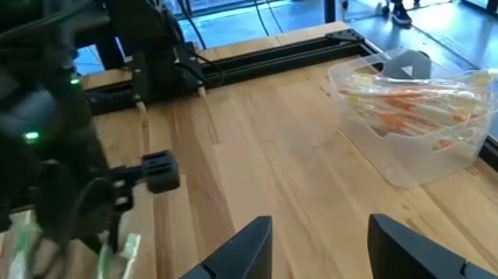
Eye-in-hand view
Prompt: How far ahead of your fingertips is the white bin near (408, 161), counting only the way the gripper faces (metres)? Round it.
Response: 0.29

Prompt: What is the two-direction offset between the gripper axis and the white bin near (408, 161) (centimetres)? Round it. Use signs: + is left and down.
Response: (-12, 9)

